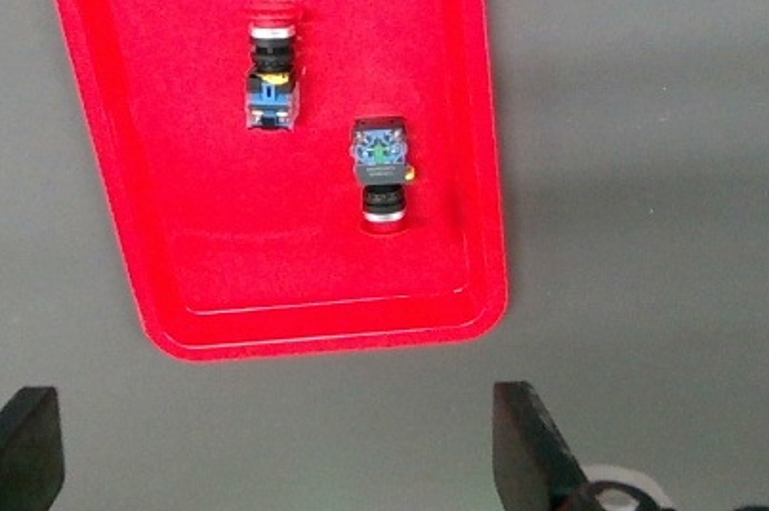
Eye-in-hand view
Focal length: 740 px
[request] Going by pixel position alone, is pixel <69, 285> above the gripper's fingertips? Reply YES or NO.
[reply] YES
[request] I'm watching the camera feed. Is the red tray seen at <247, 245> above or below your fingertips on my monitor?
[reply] above
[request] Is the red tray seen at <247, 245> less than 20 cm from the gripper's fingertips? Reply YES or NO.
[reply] NO
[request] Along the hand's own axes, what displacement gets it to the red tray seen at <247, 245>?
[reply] left 4.9 cm / down 3.9 cm / forward 37.8 cm
